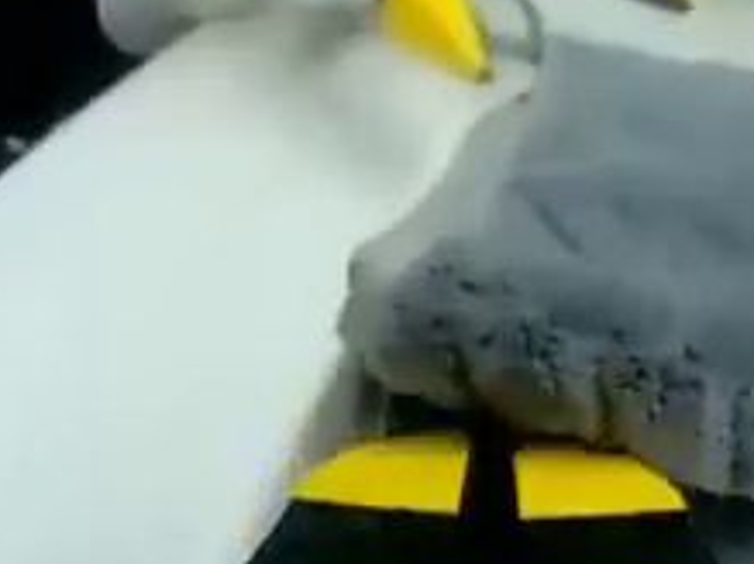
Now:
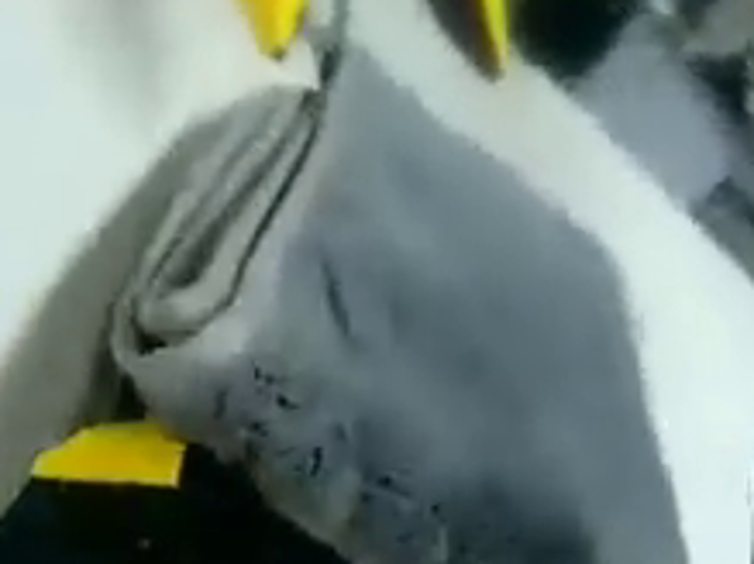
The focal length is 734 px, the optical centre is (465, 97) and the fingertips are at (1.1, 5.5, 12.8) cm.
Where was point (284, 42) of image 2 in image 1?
[484, 66]
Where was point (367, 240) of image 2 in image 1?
[589, 171]
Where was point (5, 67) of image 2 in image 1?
[250, 212]
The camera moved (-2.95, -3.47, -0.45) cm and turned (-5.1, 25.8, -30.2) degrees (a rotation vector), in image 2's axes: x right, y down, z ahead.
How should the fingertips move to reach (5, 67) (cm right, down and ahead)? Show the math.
In image 1: (250, 212)
Lens distortion: too large to triangulate
Estimated depth: about 17.0 cm
Right of the camera: about -12.4 cm
Down from the camera: about -0.8 cm
From the fingertips = (right, down, depth) - fingertips = (-12.4, -0.8, 17.0) - (1.1, 5.5, 12.8) = (-13.5, -6.3, 4.2) cm
Is that point where the fingertips would close? no
